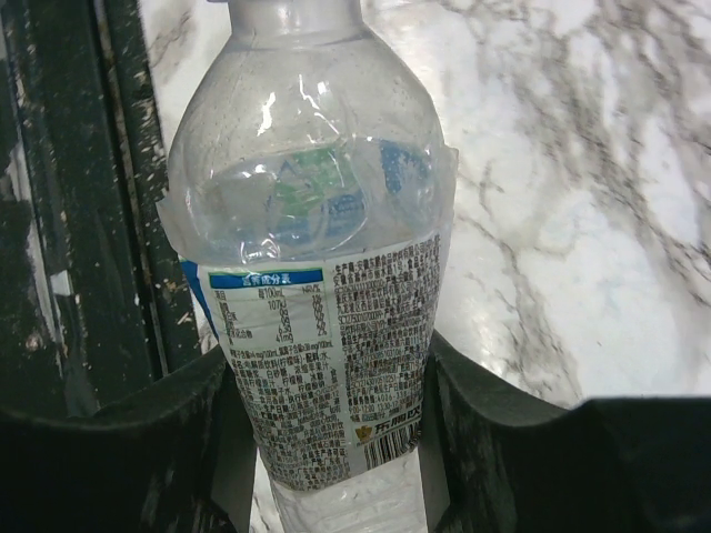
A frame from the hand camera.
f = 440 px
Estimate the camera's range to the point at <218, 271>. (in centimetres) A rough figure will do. Roughly 8 cm.
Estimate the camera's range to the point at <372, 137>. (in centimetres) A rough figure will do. Roughly 8 cm.
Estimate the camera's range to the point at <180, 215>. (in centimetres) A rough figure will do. Roughly 8 cm.
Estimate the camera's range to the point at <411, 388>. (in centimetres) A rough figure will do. Roughly 9 cm.
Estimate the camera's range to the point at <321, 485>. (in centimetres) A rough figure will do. Roughly 11 cm.
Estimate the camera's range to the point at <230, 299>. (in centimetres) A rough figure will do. Roughly 8 cm.
